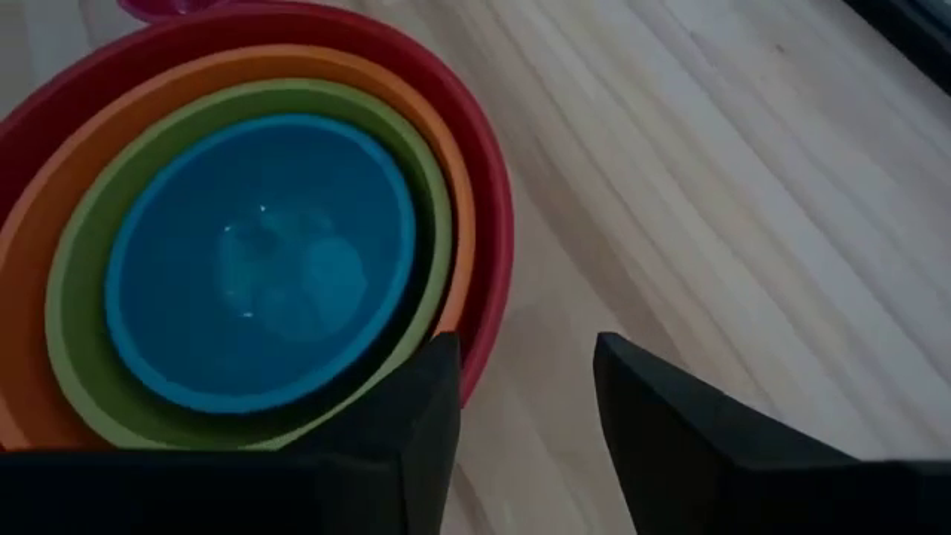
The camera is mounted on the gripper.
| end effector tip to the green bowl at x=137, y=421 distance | 19 cm |
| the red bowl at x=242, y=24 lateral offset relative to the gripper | Left by 13 cm |
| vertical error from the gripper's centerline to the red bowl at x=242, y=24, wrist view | Up by 9 cm |
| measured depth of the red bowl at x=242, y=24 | 25 cm |
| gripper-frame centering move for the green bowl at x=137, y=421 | Left by 16 cm; down by 8 cm |
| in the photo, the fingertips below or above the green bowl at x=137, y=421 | Above |
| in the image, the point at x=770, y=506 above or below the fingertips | Below |
